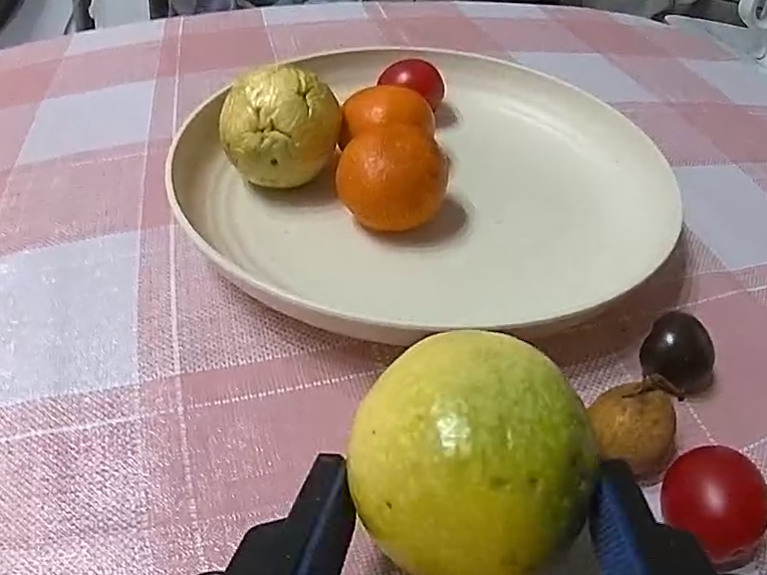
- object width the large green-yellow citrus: 1.8 inches.
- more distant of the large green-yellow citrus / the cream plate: The cream plate.
